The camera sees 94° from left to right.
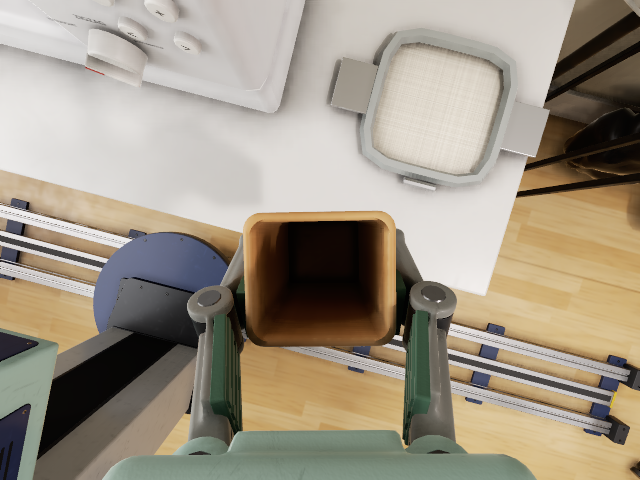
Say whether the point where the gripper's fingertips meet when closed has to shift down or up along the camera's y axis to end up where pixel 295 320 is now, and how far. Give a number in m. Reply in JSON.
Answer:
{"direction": "down", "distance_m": 0.020}

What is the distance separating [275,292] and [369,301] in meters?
0.044

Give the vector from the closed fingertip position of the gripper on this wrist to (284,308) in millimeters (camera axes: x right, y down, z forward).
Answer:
(-17, 19, -2)

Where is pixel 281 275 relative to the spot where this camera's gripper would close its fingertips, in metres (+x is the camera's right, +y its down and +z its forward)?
(-0.021, 0.007, 0.022)

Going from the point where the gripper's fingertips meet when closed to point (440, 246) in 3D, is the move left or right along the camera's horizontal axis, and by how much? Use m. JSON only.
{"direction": "right", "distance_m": 0.132}

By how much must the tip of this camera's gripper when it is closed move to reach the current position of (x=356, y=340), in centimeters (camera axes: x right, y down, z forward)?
(1.1, 2.1, -3.7)

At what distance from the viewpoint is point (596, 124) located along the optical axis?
2.825 ft

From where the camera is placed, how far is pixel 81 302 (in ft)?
3.640

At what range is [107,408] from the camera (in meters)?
0.556

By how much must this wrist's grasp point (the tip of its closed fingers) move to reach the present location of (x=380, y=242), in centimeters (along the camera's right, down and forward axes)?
(2.1, -1.1, -2.8)

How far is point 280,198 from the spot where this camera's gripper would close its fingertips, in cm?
20.7

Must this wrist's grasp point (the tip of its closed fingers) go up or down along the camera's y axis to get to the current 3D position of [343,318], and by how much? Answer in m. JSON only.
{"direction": "down", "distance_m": 0.020}

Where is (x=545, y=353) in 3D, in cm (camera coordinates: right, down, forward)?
(79.1, 39.8, 104.4)

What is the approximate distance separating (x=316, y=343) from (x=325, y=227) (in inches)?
3.86

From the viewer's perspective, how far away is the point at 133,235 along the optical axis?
1076 mm

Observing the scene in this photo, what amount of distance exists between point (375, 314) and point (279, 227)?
2.60 inches

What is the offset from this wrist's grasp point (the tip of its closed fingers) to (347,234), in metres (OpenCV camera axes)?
(0.016, -0.015, 0.051)

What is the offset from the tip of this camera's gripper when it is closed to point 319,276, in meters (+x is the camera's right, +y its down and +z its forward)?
(-0.001, 0.011, 0.053)

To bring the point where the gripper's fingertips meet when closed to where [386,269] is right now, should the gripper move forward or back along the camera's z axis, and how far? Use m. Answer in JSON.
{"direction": "back", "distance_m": 0.038}

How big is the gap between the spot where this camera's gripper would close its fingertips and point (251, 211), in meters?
0.214
